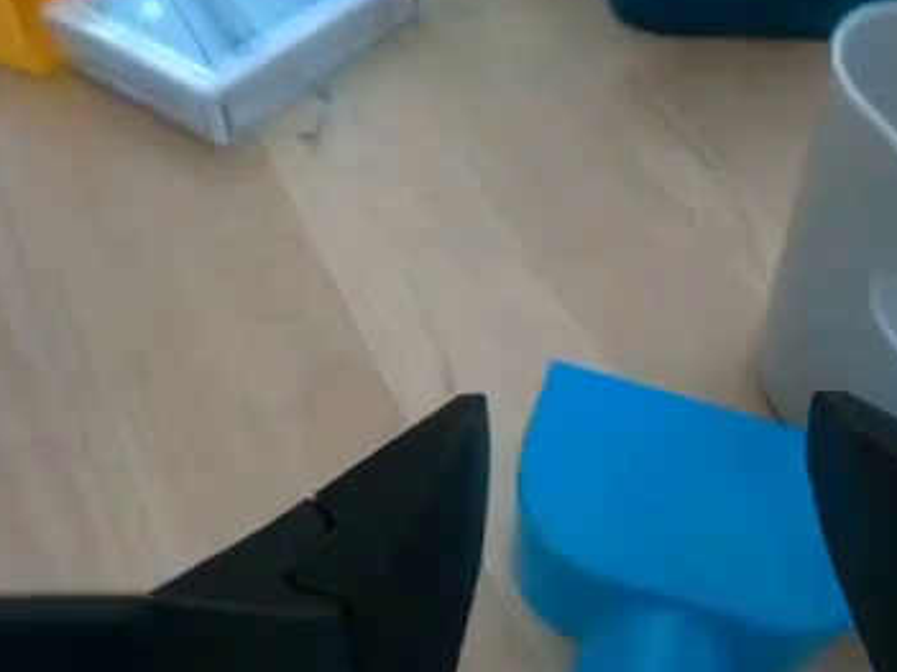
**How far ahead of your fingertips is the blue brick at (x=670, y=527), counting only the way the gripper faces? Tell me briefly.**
Roughly 0.6 inches.

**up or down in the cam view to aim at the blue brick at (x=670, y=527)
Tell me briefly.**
Move the hand down.

